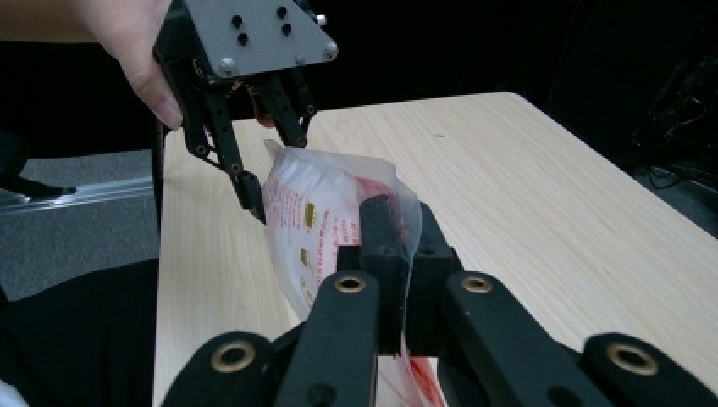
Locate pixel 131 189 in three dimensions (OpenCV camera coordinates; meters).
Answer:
(-0.808, -0.050, 1.303)

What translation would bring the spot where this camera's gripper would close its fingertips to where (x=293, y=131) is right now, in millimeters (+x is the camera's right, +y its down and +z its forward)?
(-52, -54, 133)

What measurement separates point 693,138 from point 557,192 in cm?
165.4

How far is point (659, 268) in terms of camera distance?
1.272ft

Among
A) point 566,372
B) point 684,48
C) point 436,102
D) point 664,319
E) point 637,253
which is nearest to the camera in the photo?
point 566,372

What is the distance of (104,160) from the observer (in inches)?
55.99

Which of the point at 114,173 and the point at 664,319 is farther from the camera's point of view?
the point at 114,173

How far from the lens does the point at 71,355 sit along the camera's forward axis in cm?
35.0

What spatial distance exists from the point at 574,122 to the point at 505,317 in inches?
64.92

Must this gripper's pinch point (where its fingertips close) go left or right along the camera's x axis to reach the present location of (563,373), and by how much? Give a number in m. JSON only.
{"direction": "right", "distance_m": 0.019}

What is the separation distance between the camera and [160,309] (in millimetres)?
318

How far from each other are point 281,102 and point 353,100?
3.916 feet

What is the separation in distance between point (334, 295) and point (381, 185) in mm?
55

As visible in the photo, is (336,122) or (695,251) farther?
(336,122)

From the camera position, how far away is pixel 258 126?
54.1cm

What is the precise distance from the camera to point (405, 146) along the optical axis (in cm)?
52.3

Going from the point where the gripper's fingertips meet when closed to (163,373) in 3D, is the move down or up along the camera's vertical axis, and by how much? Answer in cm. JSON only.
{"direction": "down", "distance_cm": 12.3}

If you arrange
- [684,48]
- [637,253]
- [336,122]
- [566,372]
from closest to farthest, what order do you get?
[566,372] < [637,253] < [336,122] < [684,48]

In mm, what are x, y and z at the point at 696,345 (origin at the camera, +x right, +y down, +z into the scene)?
(301, 126, 325)

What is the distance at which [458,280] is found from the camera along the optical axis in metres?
0.07

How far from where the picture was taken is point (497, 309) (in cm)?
6.4

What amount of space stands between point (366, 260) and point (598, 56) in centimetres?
157.4

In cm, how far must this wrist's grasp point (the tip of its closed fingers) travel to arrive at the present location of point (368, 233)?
2.4

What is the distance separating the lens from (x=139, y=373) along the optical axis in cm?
35.9

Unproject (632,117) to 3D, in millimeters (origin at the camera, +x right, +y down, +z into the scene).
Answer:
(1004, -312, 1336)

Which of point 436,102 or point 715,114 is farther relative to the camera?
point 715,114

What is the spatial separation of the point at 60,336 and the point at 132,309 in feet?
0.21
